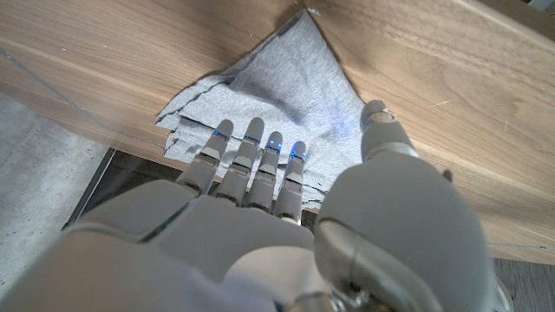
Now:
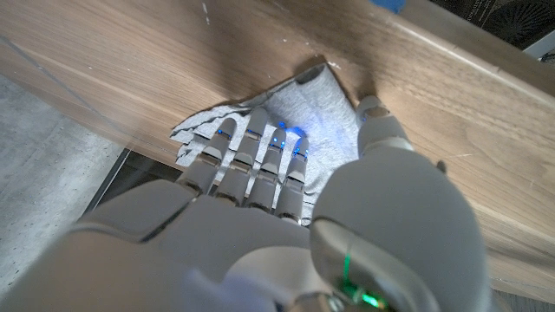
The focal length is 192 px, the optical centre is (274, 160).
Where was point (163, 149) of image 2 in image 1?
[150, 143]
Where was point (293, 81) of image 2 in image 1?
[275, 36]
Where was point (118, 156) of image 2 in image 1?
[103, 157]
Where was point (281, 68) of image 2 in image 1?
[262, 22]
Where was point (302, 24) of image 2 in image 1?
out of view
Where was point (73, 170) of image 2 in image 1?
[55, 174]
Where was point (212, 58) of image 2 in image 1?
[192, 19]
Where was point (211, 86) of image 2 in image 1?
[193, 55]
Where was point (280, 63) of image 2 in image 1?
[261, 17]
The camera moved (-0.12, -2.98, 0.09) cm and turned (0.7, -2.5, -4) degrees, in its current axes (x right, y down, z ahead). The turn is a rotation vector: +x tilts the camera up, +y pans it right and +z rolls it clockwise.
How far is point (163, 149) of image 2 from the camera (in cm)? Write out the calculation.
Match in image 1: (150, 143)
Lens distortion: small
Without the rotation = (150, 143) rotated by (-0.7, 2.5, 4) degrees = (163, 138)
Disparity in y = 138 − 149 = -11 px
Pixels from centre = 138 − 160 = -22 px
Depth = (focal length × move down − pixels from centre × move ahead) / disparity = (192 × (-2.98) − (-22) × 0.09) / (-11) = (-572.16 − (-1.98)) / (-11) = -570.18 / (-11) = 51.8 cm
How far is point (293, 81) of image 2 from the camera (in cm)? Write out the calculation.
Match in image 1: (275, 36)
Lens distortion: small, but non-square pixels can throw off triangulation
Depth ≈ 14.4 cm
